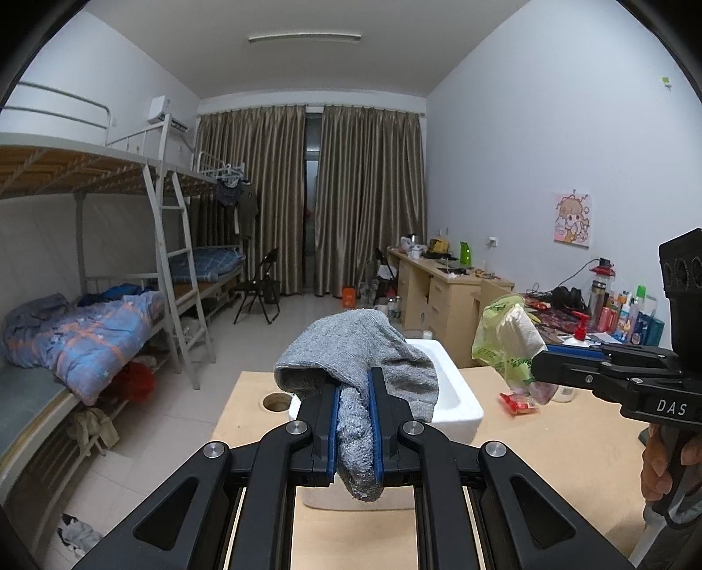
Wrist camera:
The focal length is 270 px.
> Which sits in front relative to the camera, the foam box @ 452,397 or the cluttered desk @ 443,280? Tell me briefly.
The foam box is nearer.
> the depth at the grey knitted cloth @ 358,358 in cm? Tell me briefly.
12 centimeters from the camera.
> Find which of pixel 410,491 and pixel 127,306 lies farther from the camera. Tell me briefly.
pixel 127,306
